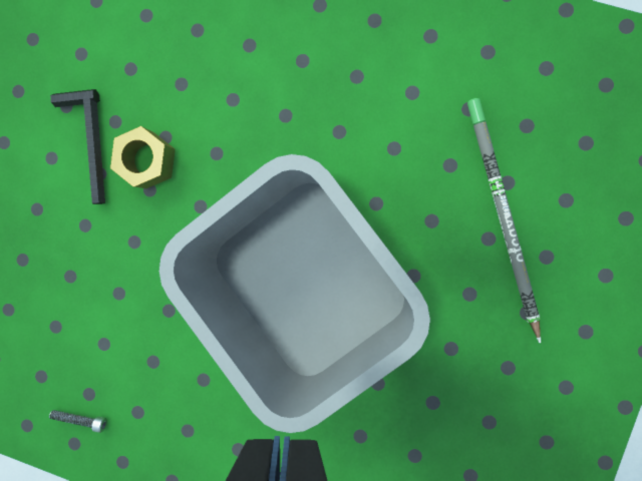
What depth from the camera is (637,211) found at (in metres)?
0.282

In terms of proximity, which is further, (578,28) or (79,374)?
(79,374)

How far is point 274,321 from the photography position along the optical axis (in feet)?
0.993

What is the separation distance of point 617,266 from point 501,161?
91mm

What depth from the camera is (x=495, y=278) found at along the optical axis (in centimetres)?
29.1

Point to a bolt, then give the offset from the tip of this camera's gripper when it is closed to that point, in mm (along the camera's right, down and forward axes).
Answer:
(80, 420), offset (-147, 64, 194)

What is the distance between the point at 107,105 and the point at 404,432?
11.08 inches

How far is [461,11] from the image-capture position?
0.950 ft

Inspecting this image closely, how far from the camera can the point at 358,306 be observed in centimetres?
29.7

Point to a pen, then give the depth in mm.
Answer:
(505,215), 283 mm

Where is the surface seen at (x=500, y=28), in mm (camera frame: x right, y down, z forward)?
(107, -126, 287)

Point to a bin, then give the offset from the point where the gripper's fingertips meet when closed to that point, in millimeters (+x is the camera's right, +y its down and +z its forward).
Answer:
[294,294], offset (-7, -20, 181)

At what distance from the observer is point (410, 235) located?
0.296 m

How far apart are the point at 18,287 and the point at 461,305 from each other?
0.950 ft

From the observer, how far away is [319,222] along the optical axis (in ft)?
0.978

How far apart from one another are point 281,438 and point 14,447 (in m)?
0.183

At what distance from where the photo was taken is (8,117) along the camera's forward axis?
0.320 meters

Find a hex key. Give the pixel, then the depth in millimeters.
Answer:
(91, 135), 307 millimeters

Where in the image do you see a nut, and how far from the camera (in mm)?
(129, 150), 303 mm

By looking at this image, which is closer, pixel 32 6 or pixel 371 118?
pixel 371 118

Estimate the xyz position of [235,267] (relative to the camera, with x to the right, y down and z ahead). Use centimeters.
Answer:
(-5.4, 1.7, 30.4)
